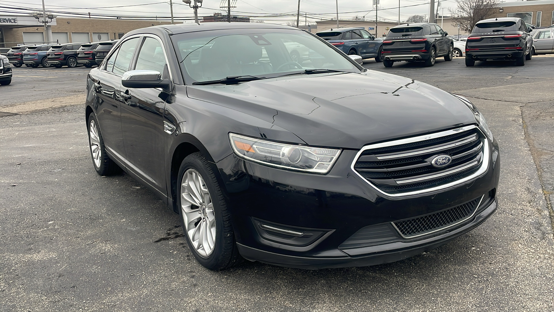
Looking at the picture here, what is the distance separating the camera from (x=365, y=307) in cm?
262

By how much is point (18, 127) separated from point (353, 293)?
329 inches

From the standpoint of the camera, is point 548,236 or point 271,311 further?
point 548,236

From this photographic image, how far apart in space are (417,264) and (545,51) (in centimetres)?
2610

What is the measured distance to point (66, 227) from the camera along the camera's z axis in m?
3.96

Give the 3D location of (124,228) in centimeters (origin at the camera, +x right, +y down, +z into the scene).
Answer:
(-125, 60, 389)

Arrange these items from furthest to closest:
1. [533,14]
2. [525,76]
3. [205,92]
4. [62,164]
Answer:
[533,14], [525,76], [62,164], [205,92]

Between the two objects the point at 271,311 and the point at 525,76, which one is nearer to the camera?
the point at 271,311

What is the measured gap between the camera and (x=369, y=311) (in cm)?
258

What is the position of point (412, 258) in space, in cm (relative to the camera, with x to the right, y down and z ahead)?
(91, 69, 316)

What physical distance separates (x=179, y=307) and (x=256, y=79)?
69.6 inches

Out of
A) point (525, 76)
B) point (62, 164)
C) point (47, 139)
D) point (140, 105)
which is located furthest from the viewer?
point (525, 76)

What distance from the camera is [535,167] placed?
5.02 metres

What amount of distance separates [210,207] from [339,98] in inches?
42.4

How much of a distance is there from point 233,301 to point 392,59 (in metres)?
17.1

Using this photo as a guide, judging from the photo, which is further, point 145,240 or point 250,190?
point 145,240

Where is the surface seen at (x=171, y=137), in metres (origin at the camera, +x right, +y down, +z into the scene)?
(-0.73, -0.13, 3.26)

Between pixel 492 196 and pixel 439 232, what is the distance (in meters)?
0.62

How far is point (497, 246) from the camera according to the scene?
129 inches

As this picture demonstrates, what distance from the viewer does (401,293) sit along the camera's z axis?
2.74m

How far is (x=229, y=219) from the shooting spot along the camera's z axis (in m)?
2.77

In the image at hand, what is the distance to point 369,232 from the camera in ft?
8.32

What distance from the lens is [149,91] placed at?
3.75m
